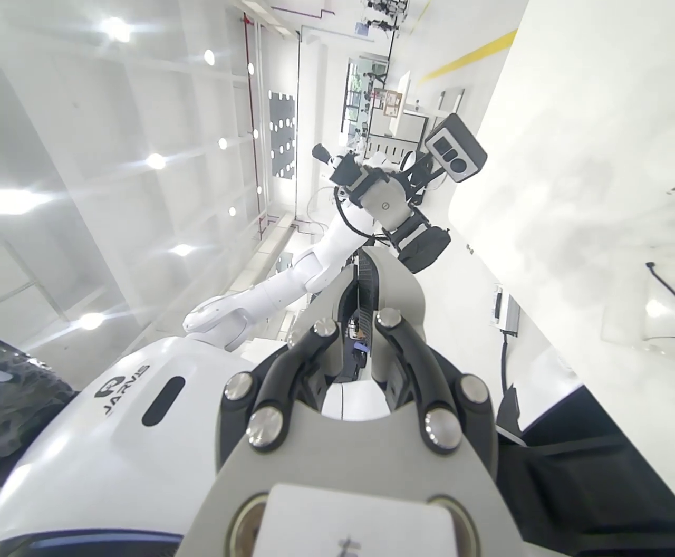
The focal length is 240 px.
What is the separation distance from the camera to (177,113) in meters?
4.75

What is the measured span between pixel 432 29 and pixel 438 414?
5.36m

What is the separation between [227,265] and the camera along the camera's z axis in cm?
624.8

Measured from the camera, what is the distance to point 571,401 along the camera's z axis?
1.886 feet

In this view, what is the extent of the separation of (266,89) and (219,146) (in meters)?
2.34

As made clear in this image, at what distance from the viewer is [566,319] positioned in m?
0.30

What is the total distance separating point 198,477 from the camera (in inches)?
11.96

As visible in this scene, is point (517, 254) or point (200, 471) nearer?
point (200, 471)

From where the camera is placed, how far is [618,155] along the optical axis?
0.27 metres

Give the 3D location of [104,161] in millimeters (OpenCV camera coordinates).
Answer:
(-4067, -1595, 3764)

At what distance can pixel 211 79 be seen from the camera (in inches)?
212.05

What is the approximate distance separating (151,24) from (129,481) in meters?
6.76

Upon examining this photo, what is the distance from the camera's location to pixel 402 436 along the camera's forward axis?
0.187 feet

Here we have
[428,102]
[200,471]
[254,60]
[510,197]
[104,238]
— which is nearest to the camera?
[200,471]

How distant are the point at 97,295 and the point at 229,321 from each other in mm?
5170

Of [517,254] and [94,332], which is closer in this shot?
[517,254]

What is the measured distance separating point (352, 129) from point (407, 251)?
698.2 cm

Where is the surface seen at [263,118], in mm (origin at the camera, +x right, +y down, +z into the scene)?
(-2732, -4119, 6808)

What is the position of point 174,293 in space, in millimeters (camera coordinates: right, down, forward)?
(-3967, 708, 5066)

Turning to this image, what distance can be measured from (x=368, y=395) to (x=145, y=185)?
579.1 cm

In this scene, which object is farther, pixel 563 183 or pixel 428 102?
pixel 428 102

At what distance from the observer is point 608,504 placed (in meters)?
0.46

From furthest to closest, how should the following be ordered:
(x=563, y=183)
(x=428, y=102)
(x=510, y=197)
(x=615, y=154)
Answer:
(x=428, y=102), (x=510, y=197), (x=563, y=183), (x=615, y=154)
